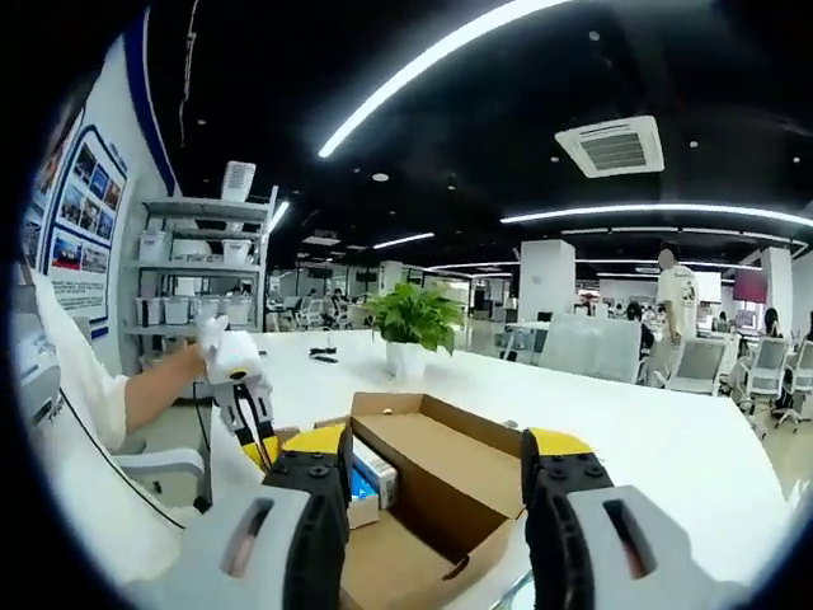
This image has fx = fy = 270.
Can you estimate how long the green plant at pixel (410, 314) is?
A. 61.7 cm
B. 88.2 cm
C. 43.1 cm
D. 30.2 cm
D
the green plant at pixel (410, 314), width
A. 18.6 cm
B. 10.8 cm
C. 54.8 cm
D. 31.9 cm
A
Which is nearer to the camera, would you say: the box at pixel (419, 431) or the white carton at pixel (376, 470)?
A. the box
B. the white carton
B
